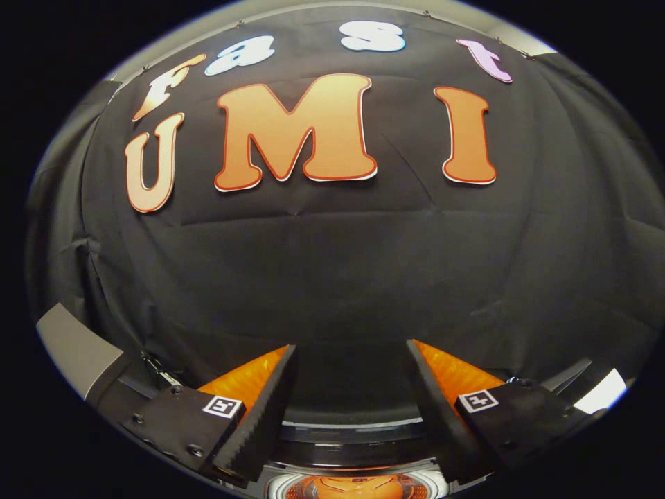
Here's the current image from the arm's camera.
nearer to lens (the spot at pixel (x=336, y=184) / the small square black-and-white marker located at (x=224, y=407)): The small square black-and-white marker located at (x=224, y=407)
the wrinkled black cloth wall located at (x=351, y=277) distance to camera: 20 inches
the spot at pixel (x=239, y=382) camera distance: 4 inches
